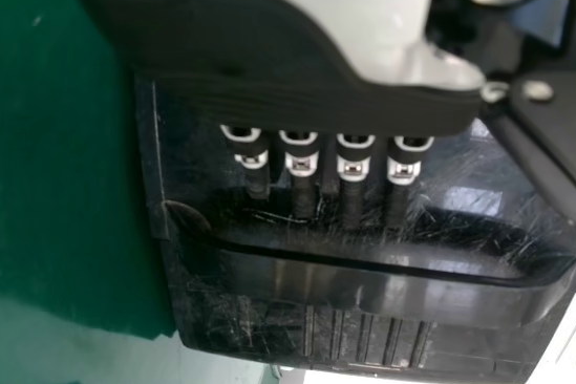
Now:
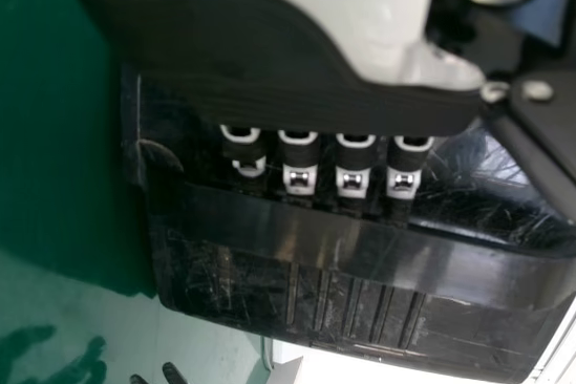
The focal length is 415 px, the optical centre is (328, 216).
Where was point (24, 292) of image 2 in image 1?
[54, 365]
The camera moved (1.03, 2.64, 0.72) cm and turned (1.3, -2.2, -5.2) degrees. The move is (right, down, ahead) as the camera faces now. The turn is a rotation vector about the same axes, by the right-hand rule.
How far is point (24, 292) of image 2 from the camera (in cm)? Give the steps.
In image 1: (54, 365)
Lens distortion: too large to triangulate
Depth by eye: about 15.0 cm
